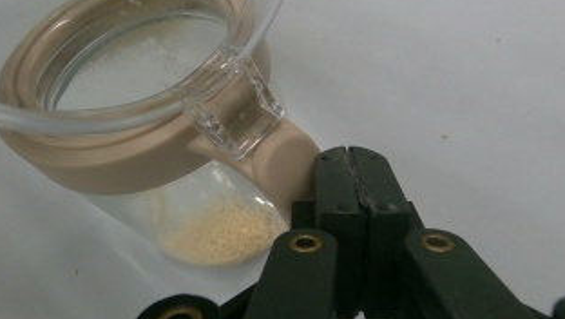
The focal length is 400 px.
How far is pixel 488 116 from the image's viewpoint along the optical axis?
0.185 metres

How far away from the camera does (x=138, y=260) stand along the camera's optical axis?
0.617 feet

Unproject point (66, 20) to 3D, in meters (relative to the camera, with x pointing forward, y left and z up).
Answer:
(0.135, 0.070, 0.045)

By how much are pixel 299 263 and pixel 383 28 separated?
201 millimetres

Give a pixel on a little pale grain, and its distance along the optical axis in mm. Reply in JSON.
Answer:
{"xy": [218, 236], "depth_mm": 184}

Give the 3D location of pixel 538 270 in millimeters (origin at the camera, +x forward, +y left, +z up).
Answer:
(145, -100, -44)

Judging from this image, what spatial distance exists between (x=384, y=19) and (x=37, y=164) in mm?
200

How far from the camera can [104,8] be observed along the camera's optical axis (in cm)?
13.9

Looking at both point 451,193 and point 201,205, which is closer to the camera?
point 451,193

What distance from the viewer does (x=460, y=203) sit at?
16.6 cm

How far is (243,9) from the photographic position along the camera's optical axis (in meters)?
0.109

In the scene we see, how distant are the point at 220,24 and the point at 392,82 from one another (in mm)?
112

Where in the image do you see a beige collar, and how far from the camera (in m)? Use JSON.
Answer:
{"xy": [104, 162], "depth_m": 0.099}

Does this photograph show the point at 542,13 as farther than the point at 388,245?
Yes

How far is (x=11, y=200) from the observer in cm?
22.4

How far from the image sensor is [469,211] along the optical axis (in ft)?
0.536

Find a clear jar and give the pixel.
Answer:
(205, 207)

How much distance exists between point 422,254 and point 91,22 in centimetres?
13.1

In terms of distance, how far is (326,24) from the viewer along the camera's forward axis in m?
0.243

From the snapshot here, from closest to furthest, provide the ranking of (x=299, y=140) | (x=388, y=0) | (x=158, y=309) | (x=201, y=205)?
1. (x=158, y=309)
2. (x=299, y=140)
3. (x=201, y=205)
4. (x=388, y=0)
